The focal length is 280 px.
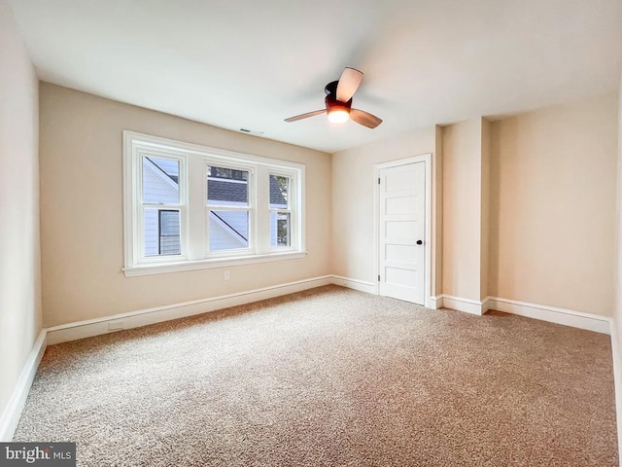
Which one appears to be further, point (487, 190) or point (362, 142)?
point (362, 142)

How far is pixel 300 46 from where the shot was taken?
209 centimetres

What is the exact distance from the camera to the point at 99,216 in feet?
9.66

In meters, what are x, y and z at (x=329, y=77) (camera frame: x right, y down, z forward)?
(0.17, -1.41, 2.52)

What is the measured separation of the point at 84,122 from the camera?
112 inches

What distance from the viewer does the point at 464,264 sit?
3703 mm

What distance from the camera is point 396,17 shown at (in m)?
1.80

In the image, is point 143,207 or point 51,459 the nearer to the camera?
point 51,459

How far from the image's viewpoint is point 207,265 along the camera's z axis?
12.3 ft

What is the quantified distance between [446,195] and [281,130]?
2482 millimetres

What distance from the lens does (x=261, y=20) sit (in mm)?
1835

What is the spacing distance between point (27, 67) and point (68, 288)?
76.4 inches

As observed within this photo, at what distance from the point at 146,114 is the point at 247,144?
1.34 m

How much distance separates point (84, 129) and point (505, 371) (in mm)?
4458

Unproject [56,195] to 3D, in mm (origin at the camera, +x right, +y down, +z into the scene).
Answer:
(-2461, -372, 2707)

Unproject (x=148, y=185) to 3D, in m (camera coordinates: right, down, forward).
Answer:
(-1.97, -0.58, 3.39)

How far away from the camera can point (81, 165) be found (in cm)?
283

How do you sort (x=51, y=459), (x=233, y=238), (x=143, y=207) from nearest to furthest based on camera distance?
(x=51, y=459)
(x=143, y=207)
(x=233, y=238)

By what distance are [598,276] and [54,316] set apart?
5.61 metres

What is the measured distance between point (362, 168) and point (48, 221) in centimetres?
408

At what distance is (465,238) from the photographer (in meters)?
3.69

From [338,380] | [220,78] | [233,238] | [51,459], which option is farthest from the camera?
[233,238]

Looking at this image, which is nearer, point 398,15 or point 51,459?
point 51,459
